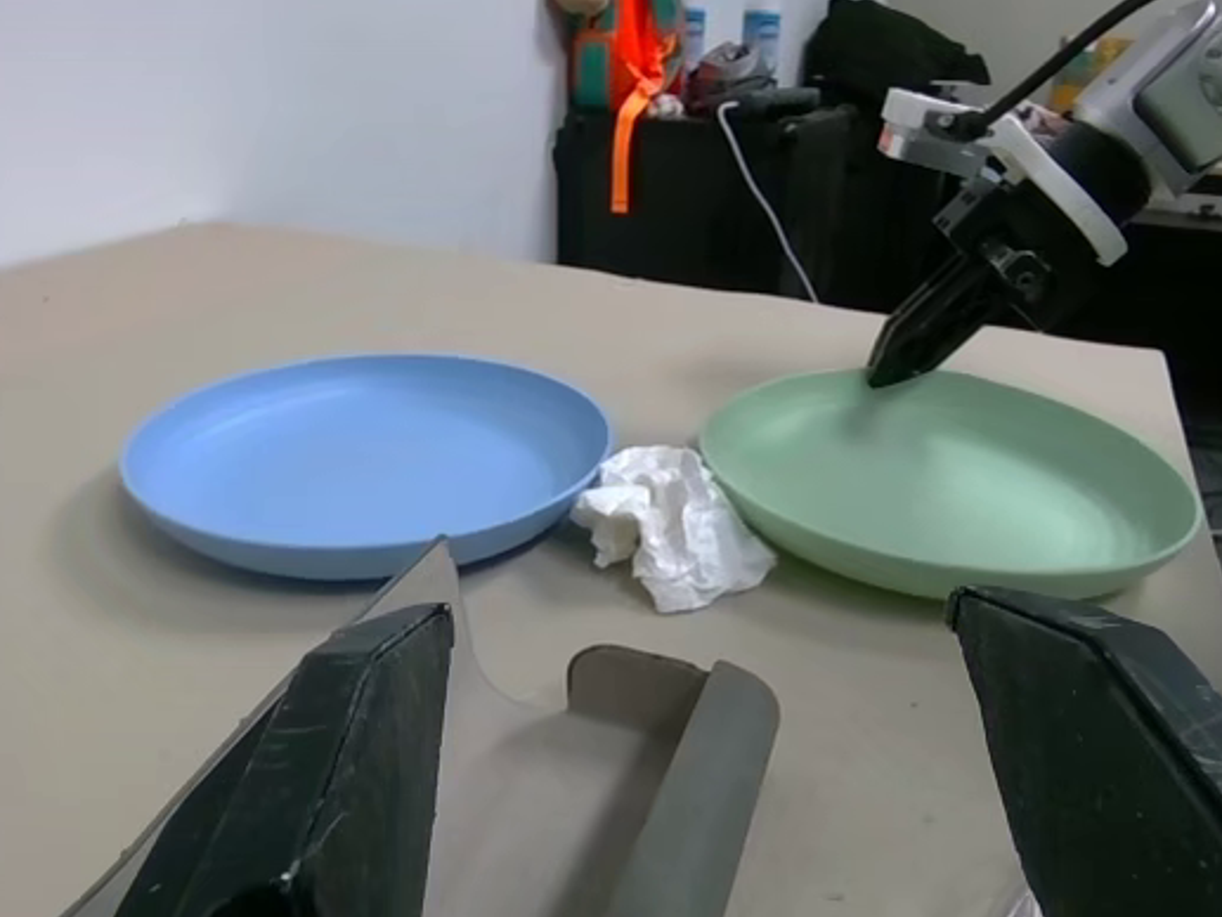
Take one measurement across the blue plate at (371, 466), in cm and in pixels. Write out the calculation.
Real size ≈ 17.0 cm
Edge pixels: (127, 484), (608, 450)
Size in pixels = √((608 − 127)² + (484 − 450)²) = 482 px
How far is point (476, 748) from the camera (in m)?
0.24
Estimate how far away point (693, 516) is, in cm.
30.4
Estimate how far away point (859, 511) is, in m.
0.36
